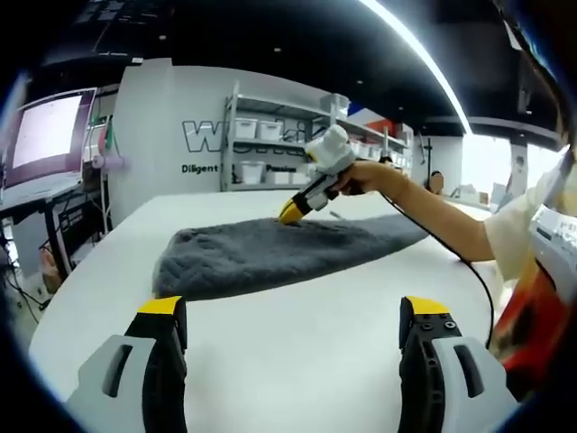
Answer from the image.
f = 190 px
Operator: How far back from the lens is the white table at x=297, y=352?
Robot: 11.7 cm.
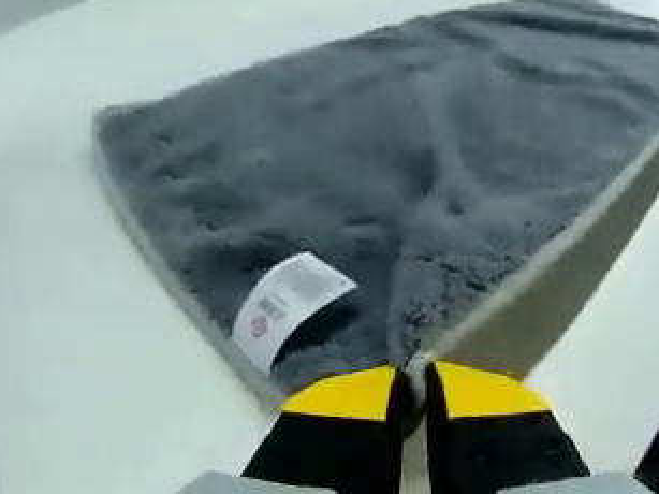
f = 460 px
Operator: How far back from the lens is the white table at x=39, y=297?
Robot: 21.0 cm.
